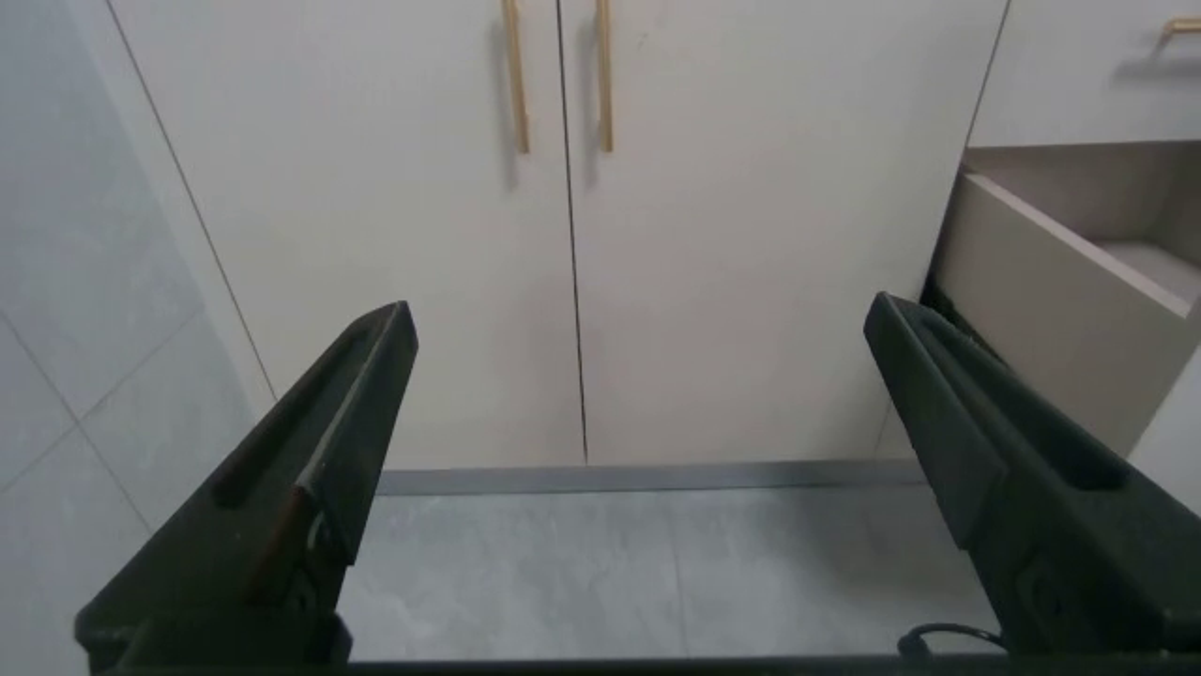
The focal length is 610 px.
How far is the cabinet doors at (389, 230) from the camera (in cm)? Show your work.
Actual size ≈ 37.6 cm
Endpoints: (211, 241), (569, 219)
Apparent size = sqrt((569 - 211)^2 + (241 - 219)^2) = 359 px
Depth = focal length * actual size / apparent size = 610 * 37.6 / 359 = 63.9 cm
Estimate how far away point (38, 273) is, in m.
0.480
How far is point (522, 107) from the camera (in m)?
0.536
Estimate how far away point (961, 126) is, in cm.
56.4
